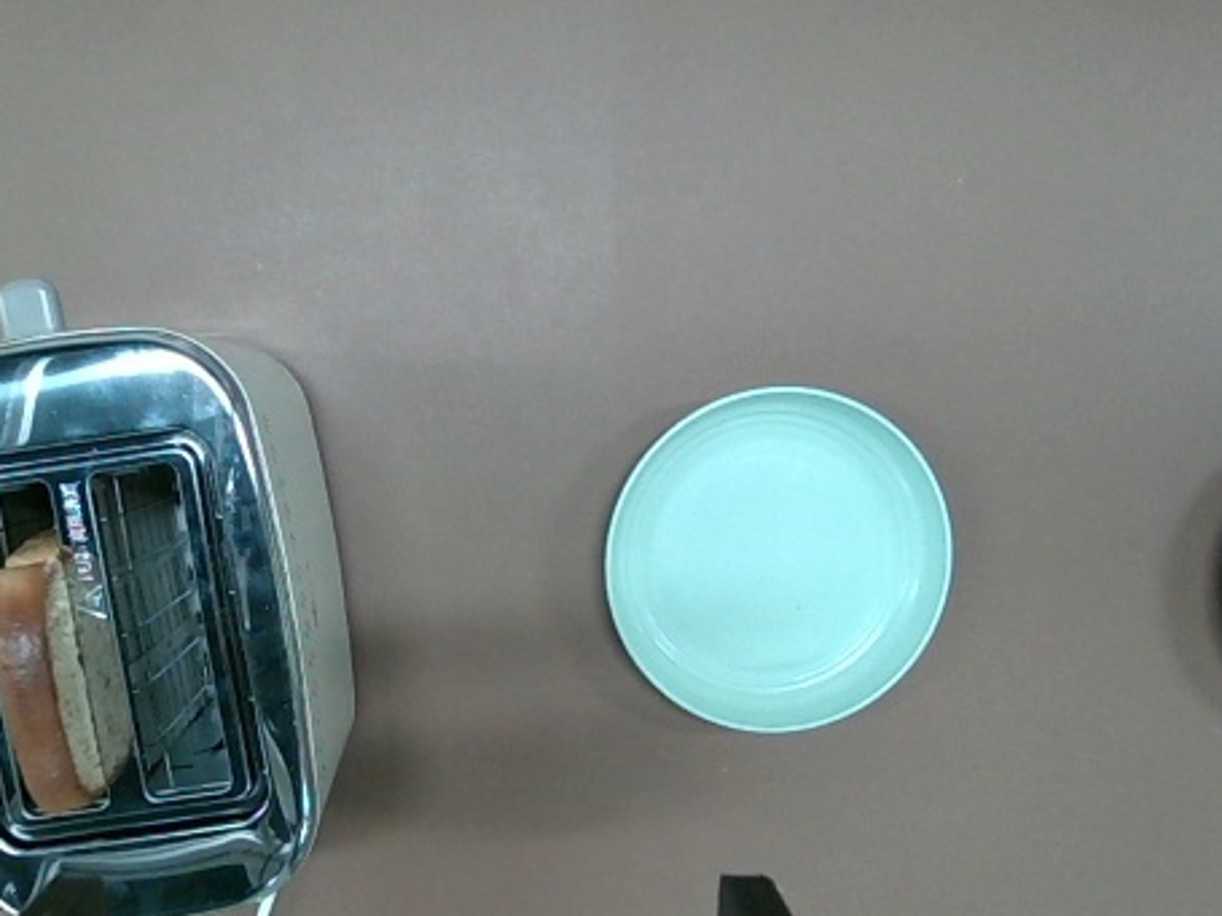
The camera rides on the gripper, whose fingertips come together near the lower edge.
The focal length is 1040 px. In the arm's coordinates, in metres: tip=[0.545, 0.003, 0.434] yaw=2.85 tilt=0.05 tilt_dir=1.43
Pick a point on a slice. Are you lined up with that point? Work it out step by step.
Slice: at (57, 656)
Going straight down, the gripper lands at: (458, 509)
Error right in the picture: about -0.147 m
Error up in the picture: about -0.021 m
Picture right, in the arm's axes = (cos(yaw), sin(yaw)) = (cos(2.85), sin(2.85)) = (-0.958, 0.287)
Picture up, in the arm's axes = (-sin(yaw), cos(yaw)) = (-0.287, -0.958)
Move = error right * picture right + error up * picture up = -0.147 * (-0.958, 0.287) + (-0.021) * (-0.287, -0.958) = (0.147, -0.022) m
Goal = tip + move = (0.545, 0.003) + (0.147, -0.022) = (0.692, -0.019) m
Distance to move = sqrt(0.147^2 + (-0.022)^2) = 0.149 m
Lined up (within 0.02 m)? 0.149 >= 0.02, so no
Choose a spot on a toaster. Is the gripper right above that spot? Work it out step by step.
Toaster: at (159, 447)
Going straight down, the gripper lands at: (458, 509)
Error right in the picture: about -0.115 m
Error up in the picture: about 0.053 m
Picture right, in the arm's axes = (cos(yaw), sin(yaw)) = (cos(2.85), sin(2.85)) = (-0.958, 0.287)
Picture up, in the arm's axes = (-sin(yaw), cos(yaw)) = (-0.287, -0.958)
Move = error right * picture right + error up * picture up = -0.115 * (-0.958, 0.287) + 0.053 * (-0.287, -0.958) = (0.095, -0.084) m
Goal = tip + move = (0.545, 0.003) + (0.095, -0.084) = (0.640, -0.081) m
Distance to move = sqrt(0.095^2 + (-0.084)^2) = 0.127 m
Lined up (within 0.02 m)? 0.127 >= 0.02, so no
